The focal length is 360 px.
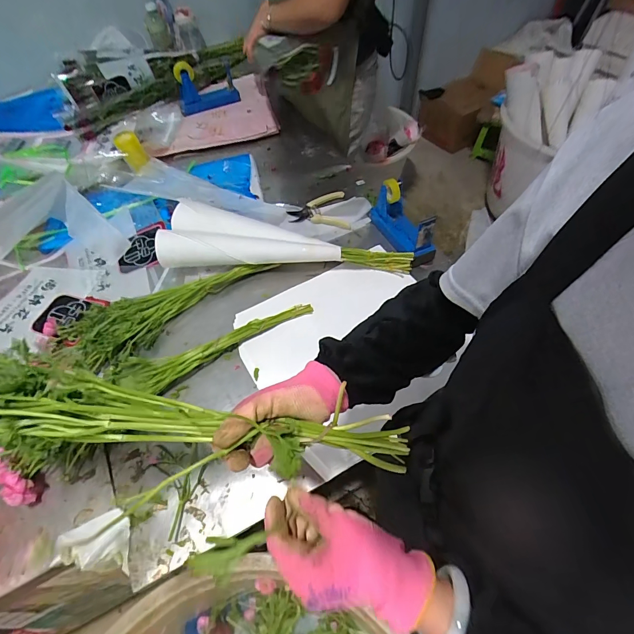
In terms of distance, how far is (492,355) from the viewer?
288mm

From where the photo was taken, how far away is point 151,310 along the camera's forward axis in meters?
0.76

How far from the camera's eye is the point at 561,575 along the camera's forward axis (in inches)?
8.68

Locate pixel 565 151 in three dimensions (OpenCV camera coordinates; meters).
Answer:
(0.171, -0.114, 0.246)

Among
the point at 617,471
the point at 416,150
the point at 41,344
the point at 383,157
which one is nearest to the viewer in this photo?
the point at 617,471

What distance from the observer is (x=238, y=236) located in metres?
0.81

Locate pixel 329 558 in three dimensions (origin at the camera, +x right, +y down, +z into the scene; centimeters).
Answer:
(1.0, 18.4, 27.3)

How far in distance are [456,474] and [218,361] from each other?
1.658 ft

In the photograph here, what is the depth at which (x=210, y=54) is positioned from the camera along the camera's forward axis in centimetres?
140.7

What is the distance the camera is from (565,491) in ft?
0.73

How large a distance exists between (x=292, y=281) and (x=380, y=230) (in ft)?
0.86

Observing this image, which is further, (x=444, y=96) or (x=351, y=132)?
(x=444, y=96)

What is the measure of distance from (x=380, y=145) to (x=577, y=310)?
183.7 cm

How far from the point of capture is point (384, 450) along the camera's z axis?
35.4cm

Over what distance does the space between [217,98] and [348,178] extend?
0.63 meters

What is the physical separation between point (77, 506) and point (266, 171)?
3.119 feet

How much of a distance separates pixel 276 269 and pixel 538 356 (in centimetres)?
65.3

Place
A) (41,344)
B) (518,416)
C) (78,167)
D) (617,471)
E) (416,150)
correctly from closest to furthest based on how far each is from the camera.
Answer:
(617,471)
(518,416)
(41,344)
(78,167)
(416,150)

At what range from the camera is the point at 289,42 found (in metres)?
0.98

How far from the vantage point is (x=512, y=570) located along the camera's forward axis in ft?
0.84

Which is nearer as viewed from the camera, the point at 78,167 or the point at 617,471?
the point at 617,471

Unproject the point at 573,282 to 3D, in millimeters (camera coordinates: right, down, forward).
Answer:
(160, -21, 225)
